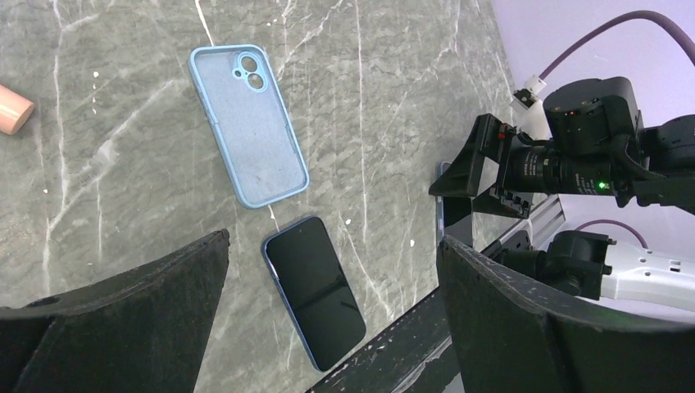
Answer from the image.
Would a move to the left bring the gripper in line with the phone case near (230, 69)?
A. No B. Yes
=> B
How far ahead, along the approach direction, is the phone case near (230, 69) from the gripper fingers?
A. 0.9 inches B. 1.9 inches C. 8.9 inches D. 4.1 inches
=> C
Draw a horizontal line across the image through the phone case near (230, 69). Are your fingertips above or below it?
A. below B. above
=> A
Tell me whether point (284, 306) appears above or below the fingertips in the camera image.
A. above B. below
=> B
